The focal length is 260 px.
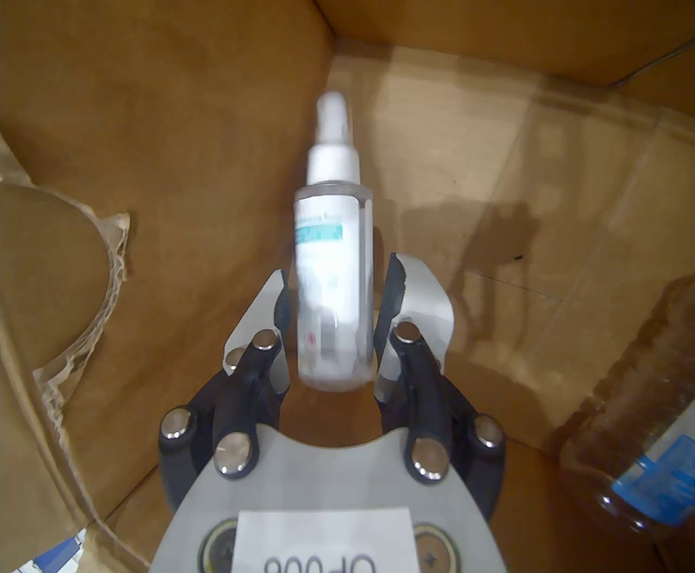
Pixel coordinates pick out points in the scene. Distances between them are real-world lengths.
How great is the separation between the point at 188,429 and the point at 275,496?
0.029m

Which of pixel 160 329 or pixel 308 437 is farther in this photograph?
pixel 308 437

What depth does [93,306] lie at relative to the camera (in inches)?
2.90

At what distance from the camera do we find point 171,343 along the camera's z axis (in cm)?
10.6

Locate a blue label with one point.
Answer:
(639, 466)

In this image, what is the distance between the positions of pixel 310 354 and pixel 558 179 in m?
0.157

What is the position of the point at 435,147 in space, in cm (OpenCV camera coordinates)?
(5.6, -7.3, 14.4)

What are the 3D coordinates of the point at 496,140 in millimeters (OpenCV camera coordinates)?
(86, -73, 134)

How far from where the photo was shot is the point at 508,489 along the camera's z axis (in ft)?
0.502

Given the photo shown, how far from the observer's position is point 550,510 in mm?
142

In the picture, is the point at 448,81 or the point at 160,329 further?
the point at 448,81

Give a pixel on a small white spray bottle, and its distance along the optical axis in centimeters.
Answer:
[334,259], 10.2 centimeters

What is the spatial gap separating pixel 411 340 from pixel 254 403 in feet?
0.163

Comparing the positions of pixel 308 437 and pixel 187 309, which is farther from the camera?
pixel 308 437

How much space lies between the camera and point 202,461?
6.1 cm

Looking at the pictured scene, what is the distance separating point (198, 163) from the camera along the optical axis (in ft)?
0.296

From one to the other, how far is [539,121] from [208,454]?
196 millimetres

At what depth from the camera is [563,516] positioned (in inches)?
5.44

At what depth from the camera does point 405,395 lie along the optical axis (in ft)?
0.239
